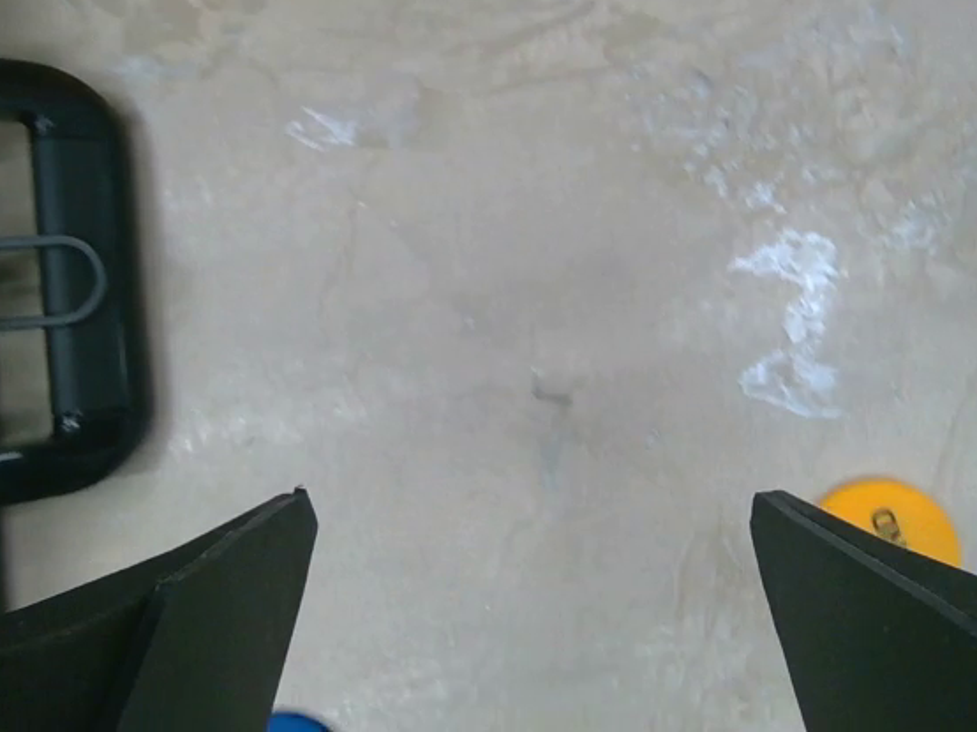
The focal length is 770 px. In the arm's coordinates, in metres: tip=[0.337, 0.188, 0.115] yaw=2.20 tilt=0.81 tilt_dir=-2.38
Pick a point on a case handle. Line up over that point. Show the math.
Case handle: at (74, 263)
Going straight down, the gripper lands at: (575, 449)
Error right in the image ≈ -0.156 m
Error up in the image ≈ 0.061 m
Image right, in the arm's axes = (cos(yaw), sin(yaw)) = (cos(2.20), sin(2.20)) = (-0.589, 0.808)
Image up, in the arm's axes = (-sin(yaw), cos(yaw)) = (-0.808, -0.589)
Move = error right · image right + error up · image up = -0.156 · (-0.589, 0.808) + 0.061 · (-0.808, -0.589) = (0.043, -0.162) m
Target = tip + move = (0.337, 0.188) + (0.043, -0.162) = (0.380, 0.026) m
Length of the move = √(0.043² + (-0.162)²) = 0.168 m
Lined up to begin with (within 0.02 m)? 0.168 ≥ 0.02, so no
